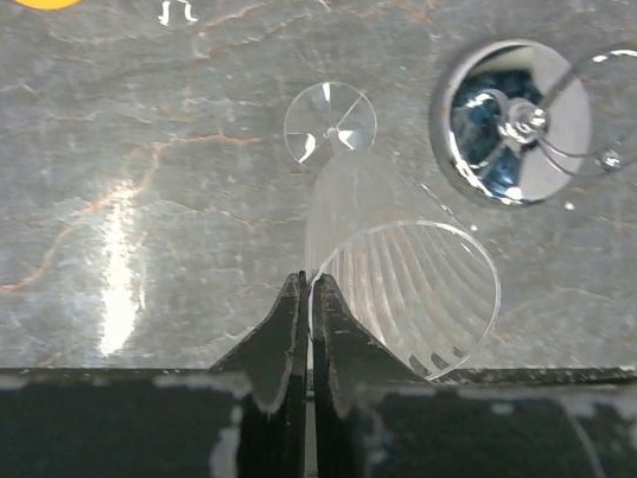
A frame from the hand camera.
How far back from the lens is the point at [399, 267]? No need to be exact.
approx. 18 cm
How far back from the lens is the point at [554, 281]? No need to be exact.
approx. 47 cm
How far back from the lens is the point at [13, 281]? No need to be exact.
approx. 37 cm
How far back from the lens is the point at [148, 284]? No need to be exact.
approx. 39 cm
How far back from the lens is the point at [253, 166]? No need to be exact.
approx. 40 cm
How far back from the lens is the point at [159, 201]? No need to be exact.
approx. 39 cm
